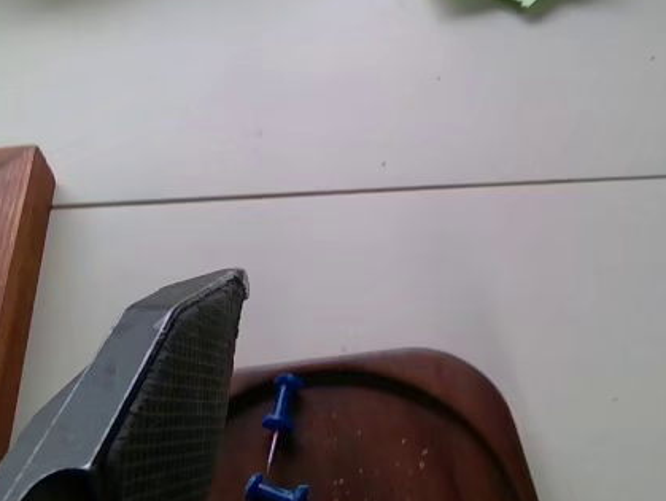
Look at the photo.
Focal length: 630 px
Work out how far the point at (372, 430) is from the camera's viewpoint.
around 14.7cm

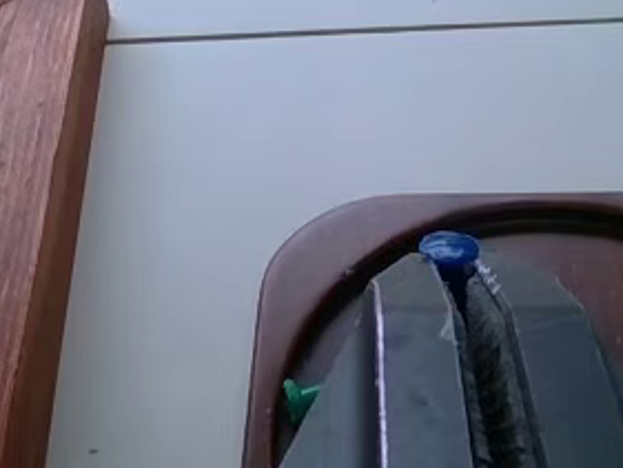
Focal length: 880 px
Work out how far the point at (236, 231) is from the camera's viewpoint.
around 16.1cm

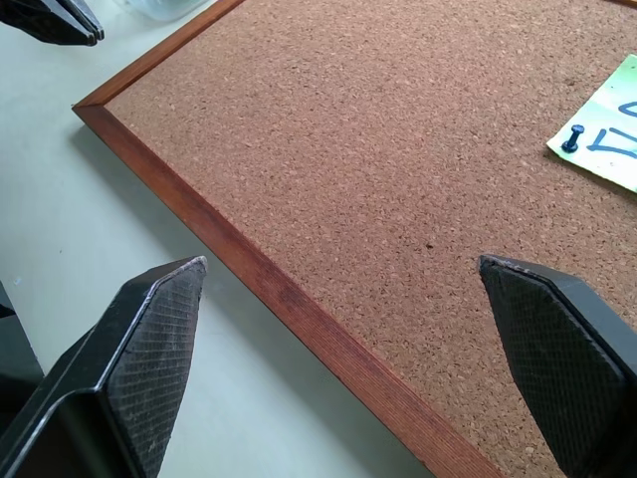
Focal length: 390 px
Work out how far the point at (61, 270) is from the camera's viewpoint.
around 22.0cm

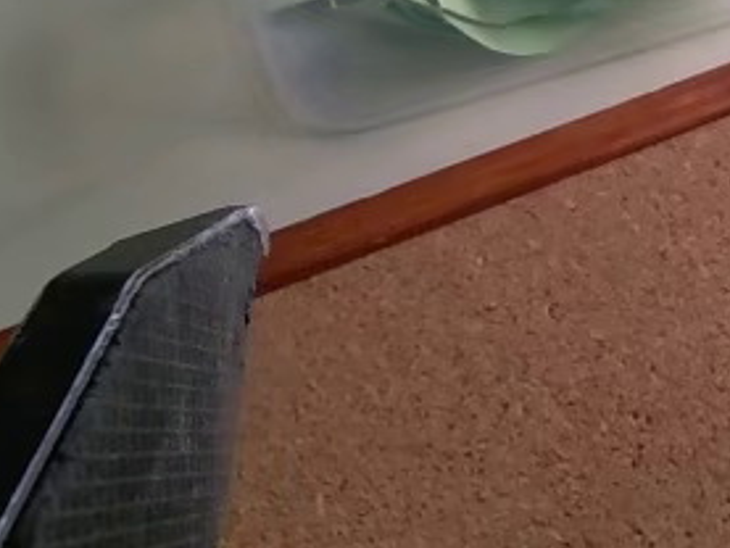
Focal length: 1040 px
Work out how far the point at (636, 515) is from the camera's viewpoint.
around 21.0cm

